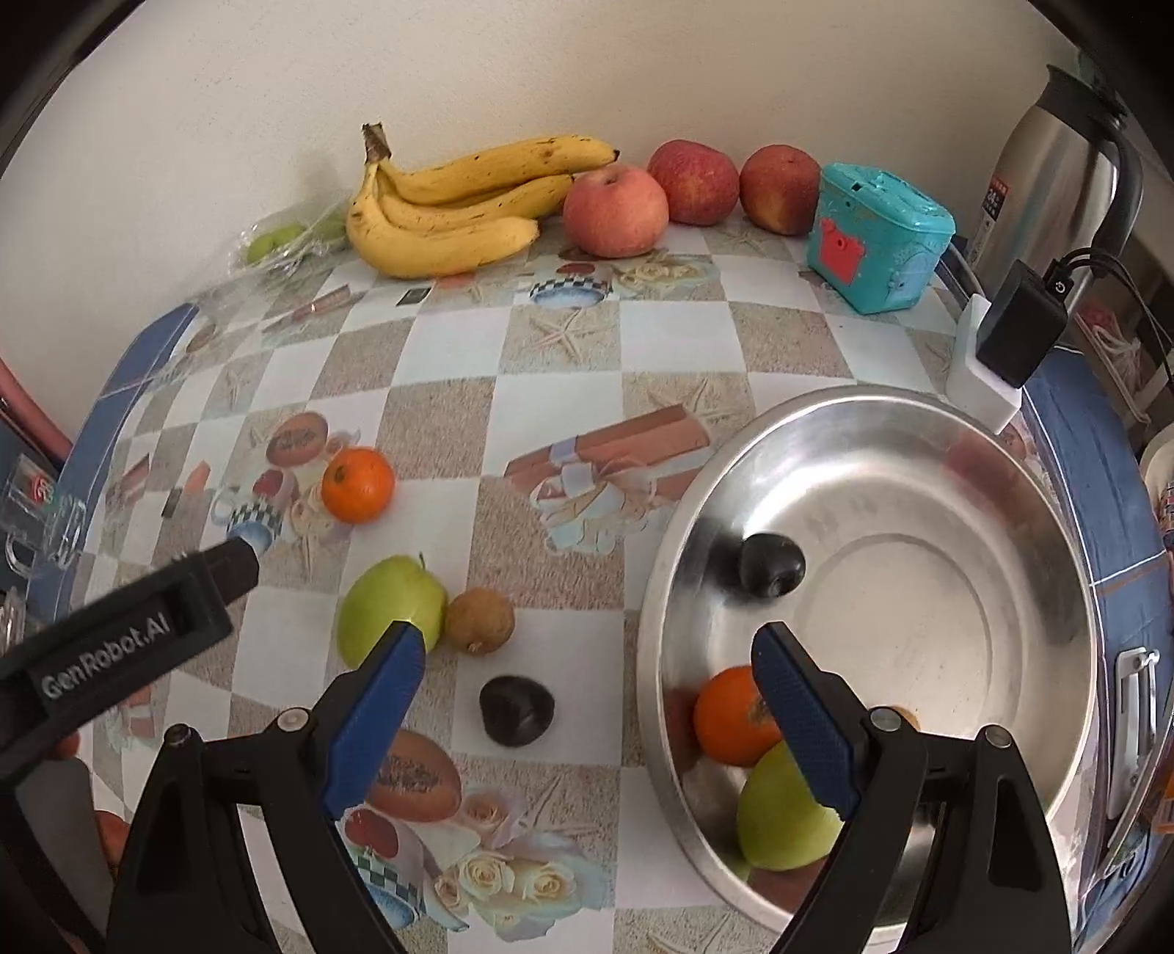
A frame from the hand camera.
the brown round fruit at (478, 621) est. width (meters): 0.024
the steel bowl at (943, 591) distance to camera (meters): 0.155
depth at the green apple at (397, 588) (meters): 0.148
